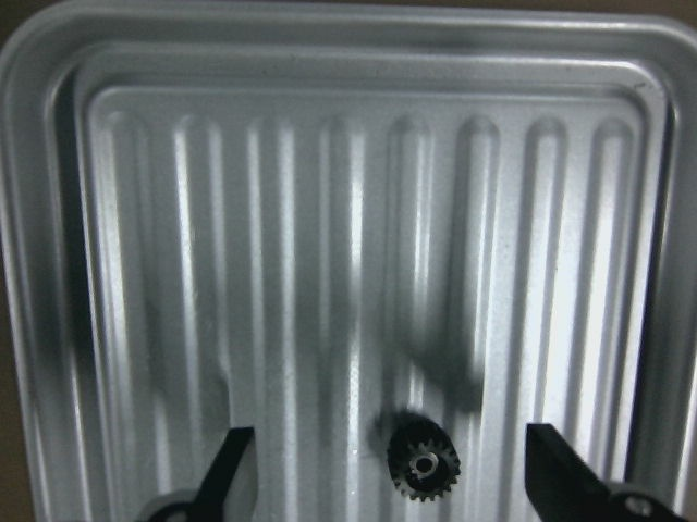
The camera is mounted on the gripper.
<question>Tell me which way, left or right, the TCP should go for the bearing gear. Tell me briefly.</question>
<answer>Right for the bearing gear.</answer>
